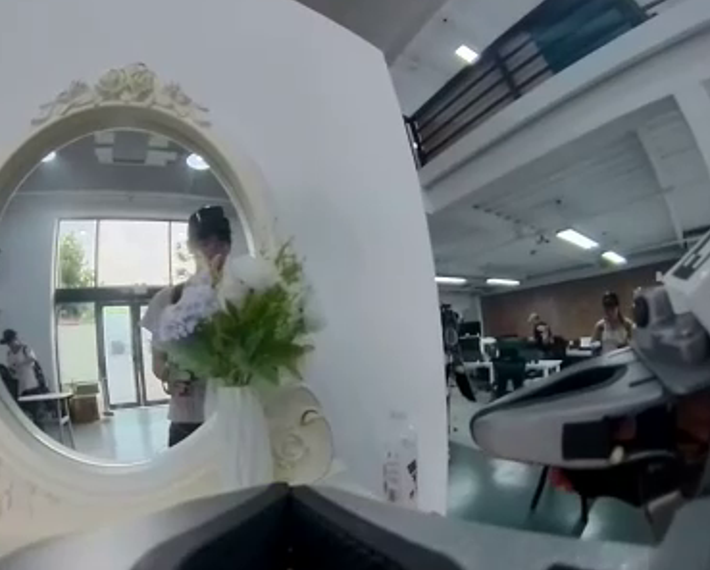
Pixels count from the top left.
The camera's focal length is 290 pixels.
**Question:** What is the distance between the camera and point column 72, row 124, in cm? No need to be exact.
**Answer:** about 32 cm

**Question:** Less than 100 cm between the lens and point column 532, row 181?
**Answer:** no

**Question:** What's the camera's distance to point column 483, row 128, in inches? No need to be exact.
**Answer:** about 101 in

